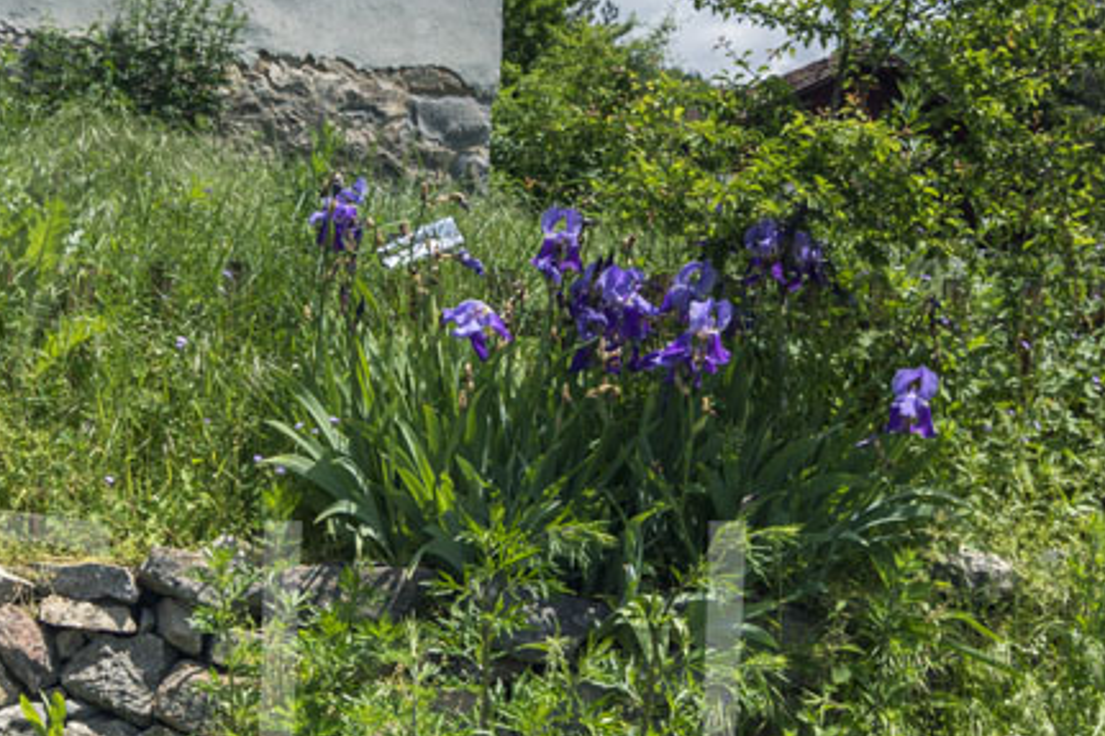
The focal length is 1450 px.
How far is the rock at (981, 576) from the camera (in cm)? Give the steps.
Opposite edges: (946, 555), (1011, 596)
Physical span ~ 20.5 cm
Span in the image = sqrt((1011 - 946)**2 + (596 - 555)**2) = 77 px
Distance from the camera = focal length * physical span / span in the image = 1450 * 20.5 / 77 = 386.0 cm
